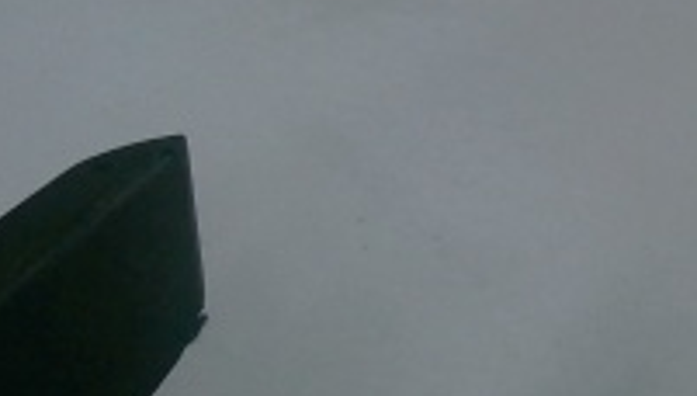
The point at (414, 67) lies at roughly 25.6 cm from the camera.
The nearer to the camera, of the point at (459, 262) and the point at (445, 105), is the point at (459, 262).
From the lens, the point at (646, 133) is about 24.6 cm away.
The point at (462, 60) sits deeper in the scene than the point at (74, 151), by 4.7 cm.
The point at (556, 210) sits 21.7 cm from the camera.
